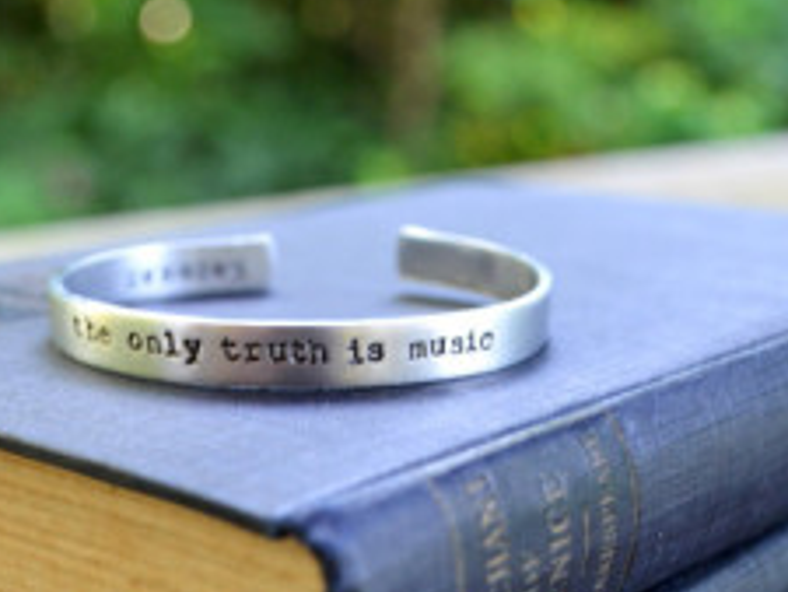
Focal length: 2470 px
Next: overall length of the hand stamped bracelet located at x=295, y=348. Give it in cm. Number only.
6.1
